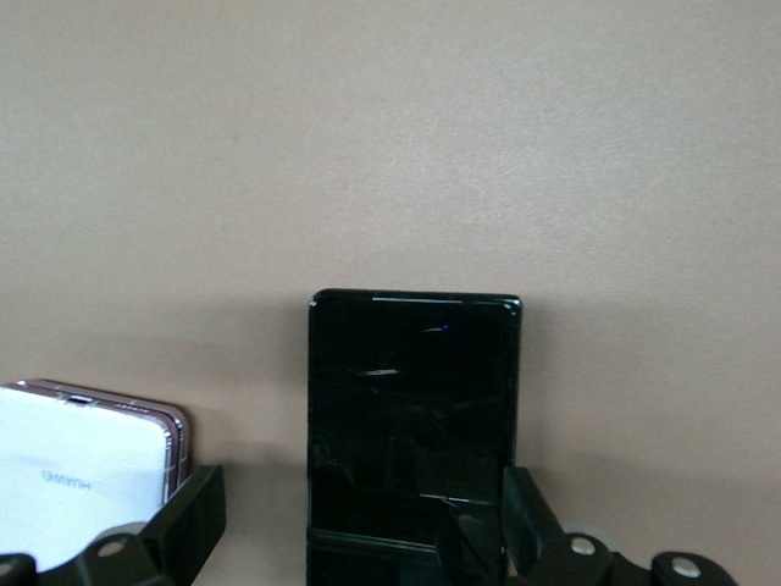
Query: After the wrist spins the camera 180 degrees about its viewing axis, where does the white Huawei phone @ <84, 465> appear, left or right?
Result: right
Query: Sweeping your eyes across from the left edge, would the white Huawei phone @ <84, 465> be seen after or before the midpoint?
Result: before
